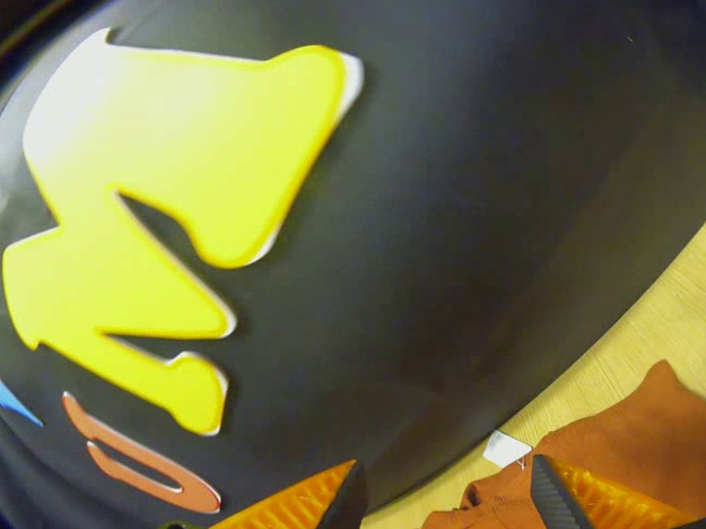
camera to point <241, 243> distance pls Answer: The depth is 26.8 centimeters.
Which one is less deep in the scene, point <384, 425> or point <618, 191>? Answer: point <618, 191>
Distance of point <617, 222> from camera < 40 centimeters? Answer: yes
